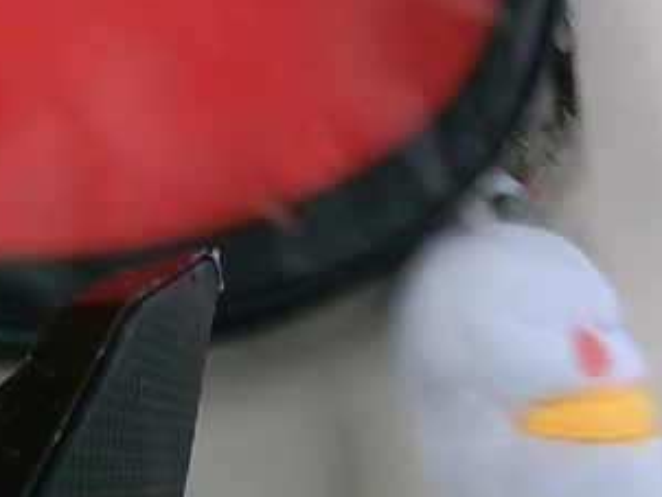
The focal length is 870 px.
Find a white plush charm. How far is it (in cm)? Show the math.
Location: (522, 371)
Edges: (423, 460), (651, 389)
Span in pixels = √((651 - 423)² + (460 - 389)²) = 239 px
Real span ≈ 4.8 cm
Depth = focal length × real span / span in pixels = 870 × 4.8 / 239 = 17.5 cm
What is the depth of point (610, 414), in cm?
16.5
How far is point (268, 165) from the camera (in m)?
0.15
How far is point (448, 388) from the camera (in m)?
0.17
